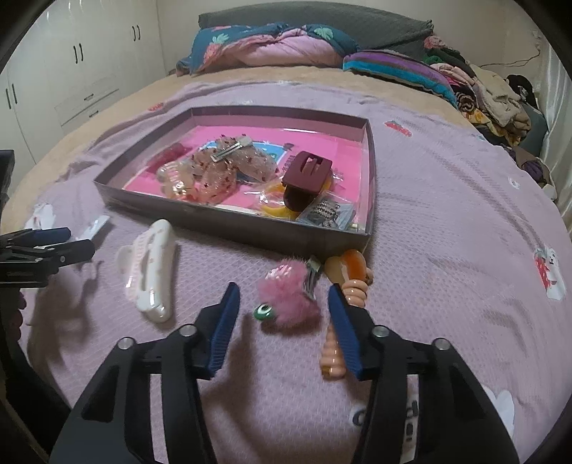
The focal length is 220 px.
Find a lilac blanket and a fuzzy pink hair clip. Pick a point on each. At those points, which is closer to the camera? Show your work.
Lilac blanket: at (469, 243), depth ~ 16.0 cm
Fuzzy pink hair clip: at (286, 289), depth ~ 11.6 cm
Compare the depths: 11.6 < 16.0
Answer: fuzzy pink hair clip
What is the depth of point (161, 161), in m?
0.25
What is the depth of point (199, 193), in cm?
19.7
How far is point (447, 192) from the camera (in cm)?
20.9
